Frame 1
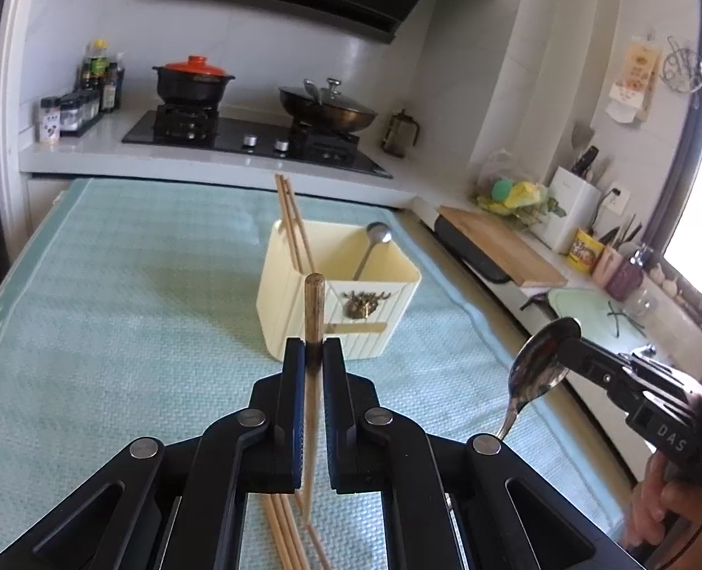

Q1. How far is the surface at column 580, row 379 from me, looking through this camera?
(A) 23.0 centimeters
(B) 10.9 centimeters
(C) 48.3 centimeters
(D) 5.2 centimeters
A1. (C) 48.3 centimeters

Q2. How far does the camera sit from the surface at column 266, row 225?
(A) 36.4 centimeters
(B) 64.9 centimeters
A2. (B) 64.9 centimeters

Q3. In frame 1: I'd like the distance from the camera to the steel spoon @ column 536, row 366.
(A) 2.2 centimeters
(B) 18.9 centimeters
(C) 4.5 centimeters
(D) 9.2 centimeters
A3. (B) 18.9 centimeters

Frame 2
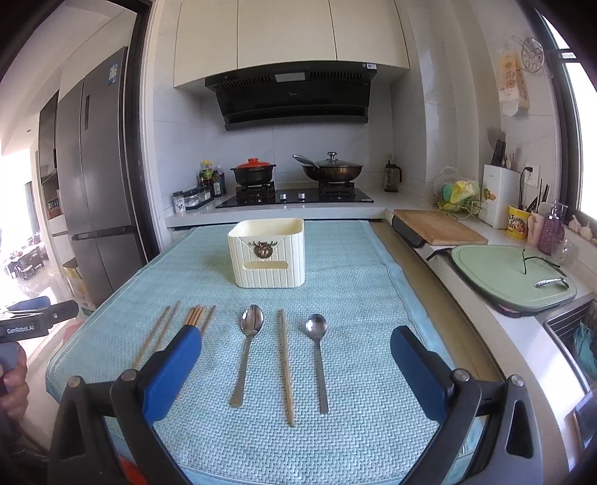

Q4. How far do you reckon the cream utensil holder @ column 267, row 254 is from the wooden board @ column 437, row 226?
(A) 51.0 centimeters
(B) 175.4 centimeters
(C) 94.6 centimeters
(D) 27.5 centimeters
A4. (A) 51.0 centimeters

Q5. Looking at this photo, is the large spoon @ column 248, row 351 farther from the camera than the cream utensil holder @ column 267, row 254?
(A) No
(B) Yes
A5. (A) No

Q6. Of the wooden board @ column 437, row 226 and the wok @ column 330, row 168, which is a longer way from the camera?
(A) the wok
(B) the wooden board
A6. (A) the wok

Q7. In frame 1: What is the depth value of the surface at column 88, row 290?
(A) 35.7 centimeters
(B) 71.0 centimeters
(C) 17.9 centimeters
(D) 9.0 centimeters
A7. (A) 35.7 centimeters

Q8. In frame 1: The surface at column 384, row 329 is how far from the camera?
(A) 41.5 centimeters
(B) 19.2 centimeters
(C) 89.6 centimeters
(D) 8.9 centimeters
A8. (A) 41.5 centimeters

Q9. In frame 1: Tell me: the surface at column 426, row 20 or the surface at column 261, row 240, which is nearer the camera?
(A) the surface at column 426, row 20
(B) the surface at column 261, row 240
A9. (B) the surface at column 261, row 240

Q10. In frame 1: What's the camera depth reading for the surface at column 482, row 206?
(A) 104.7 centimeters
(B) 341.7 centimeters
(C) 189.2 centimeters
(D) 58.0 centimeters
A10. (A) 104.7 centimeters

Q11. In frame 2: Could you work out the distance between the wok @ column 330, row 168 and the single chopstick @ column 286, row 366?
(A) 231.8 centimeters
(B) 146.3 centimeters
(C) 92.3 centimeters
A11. (C) 92.3 centimeters

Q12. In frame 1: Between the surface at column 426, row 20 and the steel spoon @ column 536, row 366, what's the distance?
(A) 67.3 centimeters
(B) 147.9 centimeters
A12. (B) 147.9 centimeters

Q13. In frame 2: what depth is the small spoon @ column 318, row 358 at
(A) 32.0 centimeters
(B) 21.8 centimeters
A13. (A) 32.0 centimeters

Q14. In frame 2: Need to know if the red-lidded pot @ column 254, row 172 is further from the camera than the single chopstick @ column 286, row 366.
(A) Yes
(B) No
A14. (A) Yes

